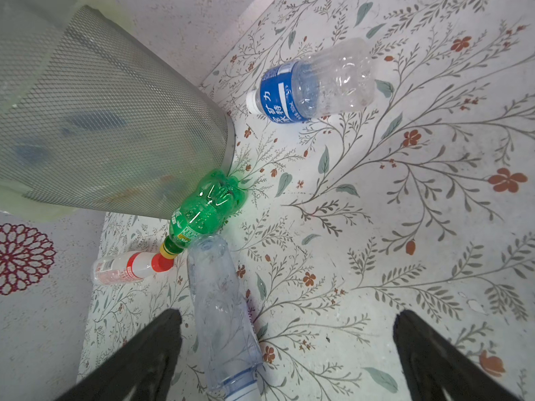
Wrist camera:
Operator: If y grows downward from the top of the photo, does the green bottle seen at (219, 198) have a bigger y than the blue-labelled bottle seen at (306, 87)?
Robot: Yes
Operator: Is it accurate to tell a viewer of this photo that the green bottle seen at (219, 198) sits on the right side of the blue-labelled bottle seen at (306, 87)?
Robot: No
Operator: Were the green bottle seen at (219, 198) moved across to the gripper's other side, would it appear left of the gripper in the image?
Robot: No
